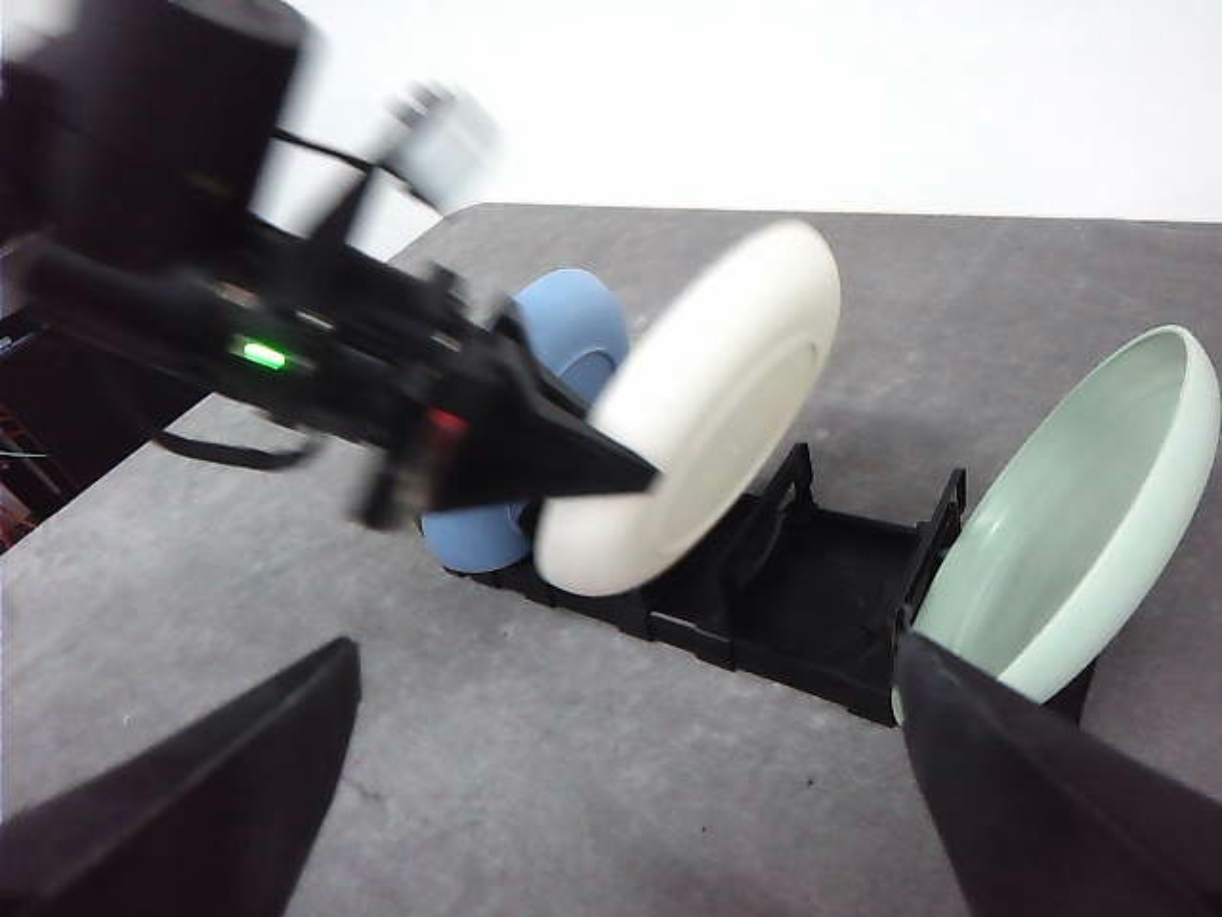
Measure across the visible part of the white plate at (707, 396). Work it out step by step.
Physical size ≈ 17.8 cm
Opposite edges: (565, 589), (821, 237)
Apparent size = √((821 - 565)² + (589 - 237)²) = 435 px
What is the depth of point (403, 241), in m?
1.267
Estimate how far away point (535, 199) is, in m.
1.060
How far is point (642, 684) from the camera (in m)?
0.486
